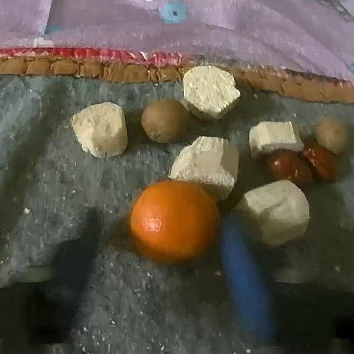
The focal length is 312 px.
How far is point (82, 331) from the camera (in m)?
0.10
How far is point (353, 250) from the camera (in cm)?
13.8
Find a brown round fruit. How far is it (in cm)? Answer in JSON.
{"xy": [166, 120], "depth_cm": 14.2}
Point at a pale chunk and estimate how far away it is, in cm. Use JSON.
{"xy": [206, 164], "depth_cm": 12.5}
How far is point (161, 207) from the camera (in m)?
0.11
